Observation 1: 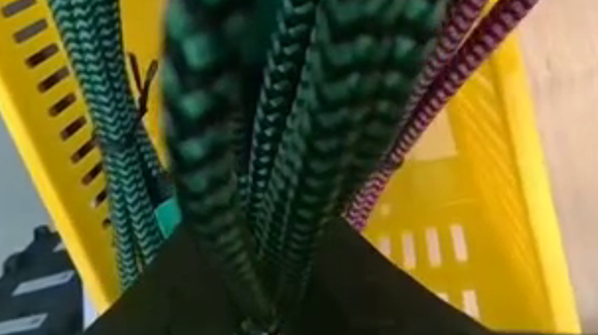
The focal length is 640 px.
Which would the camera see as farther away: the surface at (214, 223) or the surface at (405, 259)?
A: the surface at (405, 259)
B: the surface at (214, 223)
A
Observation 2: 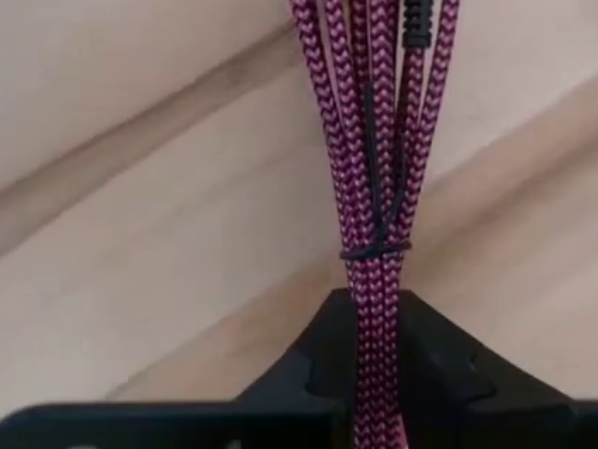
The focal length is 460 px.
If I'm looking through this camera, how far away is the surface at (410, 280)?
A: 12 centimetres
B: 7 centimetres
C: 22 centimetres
A
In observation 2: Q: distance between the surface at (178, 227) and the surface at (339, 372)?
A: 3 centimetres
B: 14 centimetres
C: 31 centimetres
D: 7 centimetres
D
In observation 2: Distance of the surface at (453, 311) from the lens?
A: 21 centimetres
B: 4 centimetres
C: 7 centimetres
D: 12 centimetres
D
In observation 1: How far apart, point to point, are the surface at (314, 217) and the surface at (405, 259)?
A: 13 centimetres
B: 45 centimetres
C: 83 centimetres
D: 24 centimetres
A
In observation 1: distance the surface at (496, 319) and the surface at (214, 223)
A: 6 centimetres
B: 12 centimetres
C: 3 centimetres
B
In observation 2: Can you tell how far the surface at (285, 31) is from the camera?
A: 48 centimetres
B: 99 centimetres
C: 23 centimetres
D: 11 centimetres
D
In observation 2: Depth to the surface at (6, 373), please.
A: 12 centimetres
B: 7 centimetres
A
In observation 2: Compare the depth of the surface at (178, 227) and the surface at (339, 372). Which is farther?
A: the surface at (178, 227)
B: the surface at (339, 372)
A
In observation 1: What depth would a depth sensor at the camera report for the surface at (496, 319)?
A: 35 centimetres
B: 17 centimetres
B
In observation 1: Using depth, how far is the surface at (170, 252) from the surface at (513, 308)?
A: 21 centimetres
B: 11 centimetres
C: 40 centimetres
B
